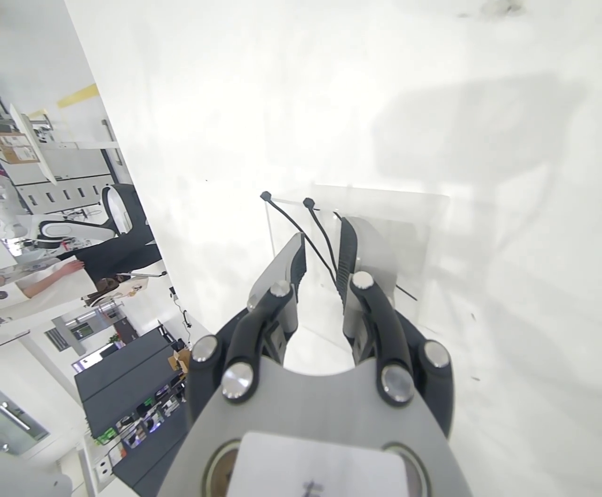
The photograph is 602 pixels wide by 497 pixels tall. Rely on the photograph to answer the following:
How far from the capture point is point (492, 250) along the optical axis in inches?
3.99

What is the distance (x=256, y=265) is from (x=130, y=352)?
559.1 cm

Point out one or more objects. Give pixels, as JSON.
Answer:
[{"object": "clear stand", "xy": [405, 220]}]

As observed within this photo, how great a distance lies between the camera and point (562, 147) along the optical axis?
0.256 ft

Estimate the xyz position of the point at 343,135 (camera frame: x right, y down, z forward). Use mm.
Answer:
(15, -59, 126)

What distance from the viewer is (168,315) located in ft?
12.685

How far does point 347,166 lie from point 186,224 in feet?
0.926

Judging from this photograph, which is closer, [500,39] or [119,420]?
[500,39]

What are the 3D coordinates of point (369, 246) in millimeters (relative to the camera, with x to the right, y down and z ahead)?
(24, 7, 100)

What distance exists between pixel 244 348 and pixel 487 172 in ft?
0.393

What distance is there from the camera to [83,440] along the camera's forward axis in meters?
3.316

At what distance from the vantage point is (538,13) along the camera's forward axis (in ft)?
0.232

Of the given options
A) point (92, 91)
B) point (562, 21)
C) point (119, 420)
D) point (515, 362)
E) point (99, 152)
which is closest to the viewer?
point (562, 21)

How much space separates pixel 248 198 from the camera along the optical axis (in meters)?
0.201

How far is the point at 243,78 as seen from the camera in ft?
0.514

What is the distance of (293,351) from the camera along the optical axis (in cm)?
24.8

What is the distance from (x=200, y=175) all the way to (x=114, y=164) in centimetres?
372.8

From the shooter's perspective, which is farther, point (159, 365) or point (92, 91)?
point (159, 365)
